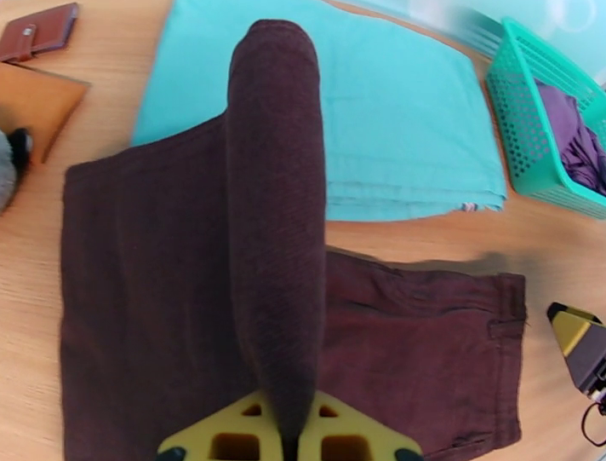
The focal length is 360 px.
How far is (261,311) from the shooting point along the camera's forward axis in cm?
6.6

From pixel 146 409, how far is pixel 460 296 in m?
0.27

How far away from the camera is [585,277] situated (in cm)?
40.3

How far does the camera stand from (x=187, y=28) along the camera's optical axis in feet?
0.97

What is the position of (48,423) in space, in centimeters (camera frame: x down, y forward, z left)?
(16.0, 20.0, 21.1)

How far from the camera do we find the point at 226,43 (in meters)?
0.30

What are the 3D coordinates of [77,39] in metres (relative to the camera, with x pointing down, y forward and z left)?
(-0.218, 0.296, 0.254)

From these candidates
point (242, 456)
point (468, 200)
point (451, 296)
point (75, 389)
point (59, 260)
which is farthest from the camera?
point (468, 200)

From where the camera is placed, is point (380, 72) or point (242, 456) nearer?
point (242, 456)

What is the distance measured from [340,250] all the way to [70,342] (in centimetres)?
23.4

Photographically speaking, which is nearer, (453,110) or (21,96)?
(21,96)

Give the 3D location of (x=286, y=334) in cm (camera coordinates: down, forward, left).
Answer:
(2.0, 6.6, 0.3)

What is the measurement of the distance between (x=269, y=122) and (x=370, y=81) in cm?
31.5

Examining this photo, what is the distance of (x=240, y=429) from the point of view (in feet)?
0.21

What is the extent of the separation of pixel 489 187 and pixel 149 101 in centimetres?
33.4

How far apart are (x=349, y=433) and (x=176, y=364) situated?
180 millimetres

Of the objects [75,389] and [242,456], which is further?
[75,389]

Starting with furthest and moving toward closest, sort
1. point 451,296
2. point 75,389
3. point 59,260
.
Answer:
point 451,296, point 59,260, point 75,389

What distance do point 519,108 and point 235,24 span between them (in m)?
0.34

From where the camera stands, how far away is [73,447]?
182mm

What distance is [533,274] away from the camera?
368mm

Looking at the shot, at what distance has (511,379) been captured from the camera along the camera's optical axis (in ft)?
0.99

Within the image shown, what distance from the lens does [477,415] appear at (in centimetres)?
28.4
